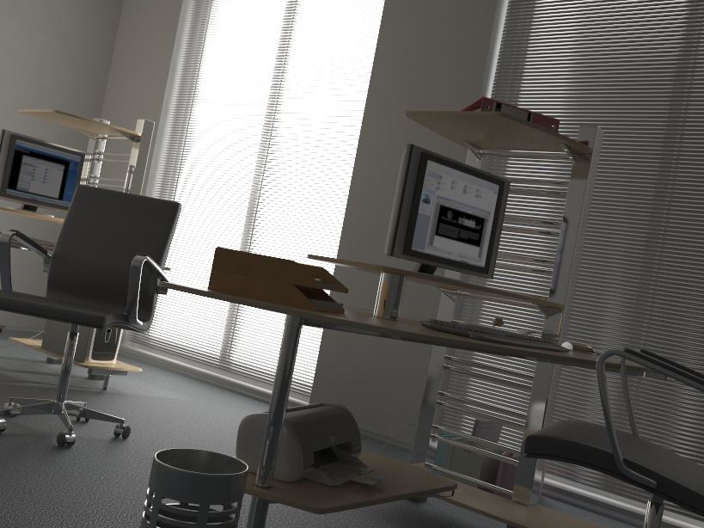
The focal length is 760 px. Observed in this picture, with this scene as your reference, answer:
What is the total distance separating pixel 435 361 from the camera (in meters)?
3.10

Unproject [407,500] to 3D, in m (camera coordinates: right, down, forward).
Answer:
(0.23, 0.96, 3.08)

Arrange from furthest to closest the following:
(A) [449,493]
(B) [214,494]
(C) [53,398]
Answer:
(C) [53,398] → (A) [449,493] → (B) [214,494]

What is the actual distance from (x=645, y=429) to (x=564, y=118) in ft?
5.27

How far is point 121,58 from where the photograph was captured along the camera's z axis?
637 cm

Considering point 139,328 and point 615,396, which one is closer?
point 139,328

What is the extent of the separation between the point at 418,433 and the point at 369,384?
1.26 metres

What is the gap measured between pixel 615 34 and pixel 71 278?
2853 mm

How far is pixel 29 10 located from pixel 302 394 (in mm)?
3627

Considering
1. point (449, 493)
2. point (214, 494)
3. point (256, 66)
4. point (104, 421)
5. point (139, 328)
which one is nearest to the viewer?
point (214, 494)

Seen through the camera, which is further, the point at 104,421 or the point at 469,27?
the point at 469,27

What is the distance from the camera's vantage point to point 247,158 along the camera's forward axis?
5.39m

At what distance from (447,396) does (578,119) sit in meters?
1.68

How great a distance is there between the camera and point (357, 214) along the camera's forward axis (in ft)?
15.0

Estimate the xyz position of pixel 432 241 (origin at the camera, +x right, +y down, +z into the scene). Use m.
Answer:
(0.28, -0.08, 2.59)

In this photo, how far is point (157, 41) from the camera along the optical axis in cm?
609

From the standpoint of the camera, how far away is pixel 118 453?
302 cm

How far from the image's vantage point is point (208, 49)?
18.9 ft

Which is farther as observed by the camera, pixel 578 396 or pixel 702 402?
pixel 578 396

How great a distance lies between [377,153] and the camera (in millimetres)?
4548

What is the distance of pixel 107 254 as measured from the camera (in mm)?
3417

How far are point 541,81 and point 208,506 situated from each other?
10.2 feet

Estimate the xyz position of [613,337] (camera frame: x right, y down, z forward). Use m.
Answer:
(1.25, 0.35, 3.58)
